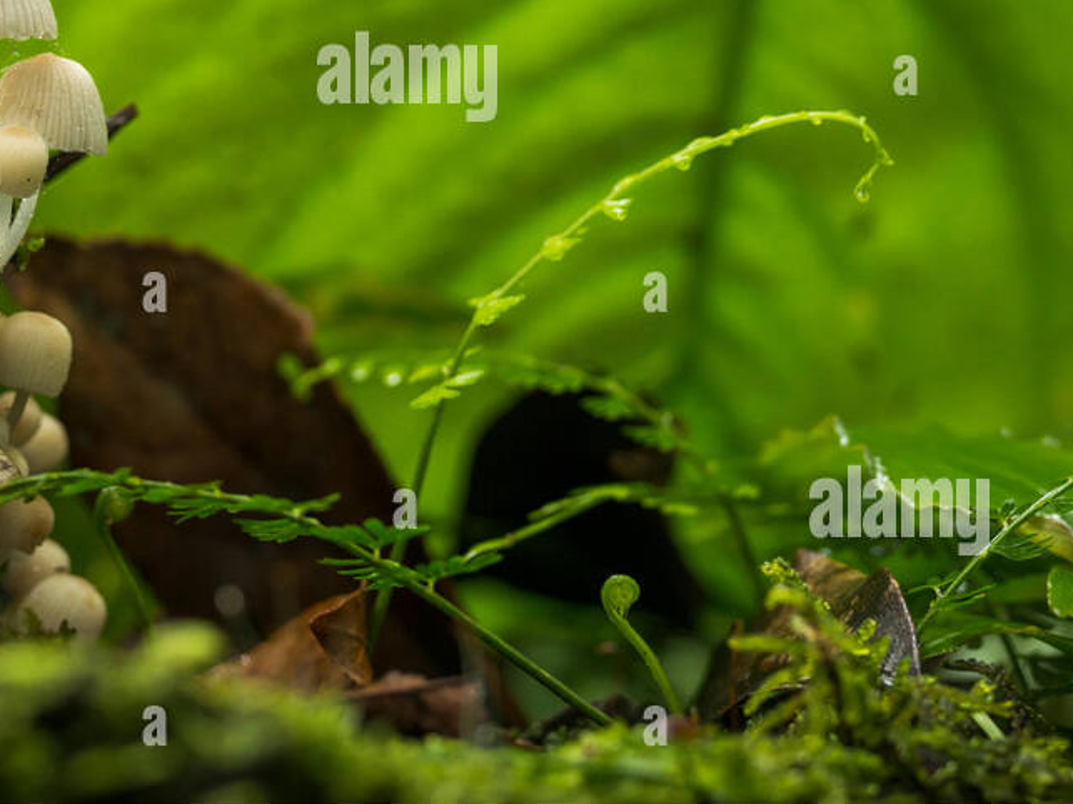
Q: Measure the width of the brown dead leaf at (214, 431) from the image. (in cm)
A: 2.6
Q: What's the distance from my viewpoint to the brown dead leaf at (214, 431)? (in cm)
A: 19.2
